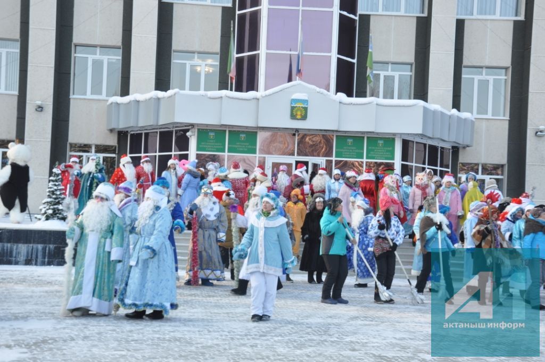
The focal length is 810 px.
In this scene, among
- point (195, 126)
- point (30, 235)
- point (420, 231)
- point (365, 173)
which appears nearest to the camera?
point (420, 231)

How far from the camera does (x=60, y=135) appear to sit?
27.8 meters

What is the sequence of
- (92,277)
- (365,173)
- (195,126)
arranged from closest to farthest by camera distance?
(92,277)
(365,173)
(195,126)

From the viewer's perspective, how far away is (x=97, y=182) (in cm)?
1806

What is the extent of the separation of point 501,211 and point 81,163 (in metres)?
16.1

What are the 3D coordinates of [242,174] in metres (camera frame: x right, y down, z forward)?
(-0.68, -0.15, 18.75)

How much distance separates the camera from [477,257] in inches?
559

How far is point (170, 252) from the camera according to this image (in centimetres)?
986

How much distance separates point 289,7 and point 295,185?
898 centimetres

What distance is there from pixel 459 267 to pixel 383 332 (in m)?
8.15

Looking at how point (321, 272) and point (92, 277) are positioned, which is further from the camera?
point (321, 272)

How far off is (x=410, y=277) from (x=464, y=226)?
10.8 ft

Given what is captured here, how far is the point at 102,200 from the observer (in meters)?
10.0

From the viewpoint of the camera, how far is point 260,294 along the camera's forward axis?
32.4ft

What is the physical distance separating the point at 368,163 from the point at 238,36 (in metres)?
6.37

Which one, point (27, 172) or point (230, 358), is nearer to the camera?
point (230, 358)

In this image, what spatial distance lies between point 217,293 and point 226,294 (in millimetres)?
163

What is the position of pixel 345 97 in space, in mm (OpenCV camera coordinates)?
(2216, -2522, 24672)

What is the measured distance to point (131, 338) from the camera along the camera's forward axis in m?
8.13

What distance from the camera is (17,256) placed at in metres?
16.5

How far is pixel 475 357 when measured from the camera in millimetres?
7945

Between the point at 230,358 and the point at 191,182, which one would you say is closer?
the point at 230,358

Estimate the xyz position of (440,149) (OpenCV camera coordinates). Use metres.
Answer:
(5.75, -1.06, 27.80)
